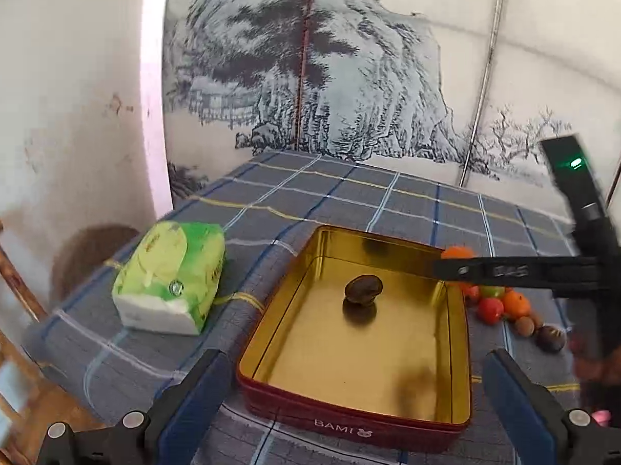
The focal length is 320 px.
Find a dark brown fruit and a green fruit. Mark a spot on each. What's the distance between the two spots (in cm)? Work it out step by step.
Dark brown fruit: at (363, 288), depth ~ 33.8 cm
Green fruit: at (496, 295), depth ~ 36.5 cm
Difference in the image plane ~ 16.8 cm
Depth difference = 36.5 - 33.8 = 2.7 cm
Straight-line distance = sqrt(difference in the image plane**2 + depth difference**2) = sqrt(16.8**2 + 2.7**2) = 17.0 cm
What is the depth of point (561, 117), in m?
0.690
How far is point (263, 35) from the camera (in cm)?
67.9
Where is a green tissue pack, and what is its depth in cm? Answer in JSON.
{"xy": [163, 290], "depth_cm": 26.1}
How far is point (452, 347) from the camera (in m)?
0.295
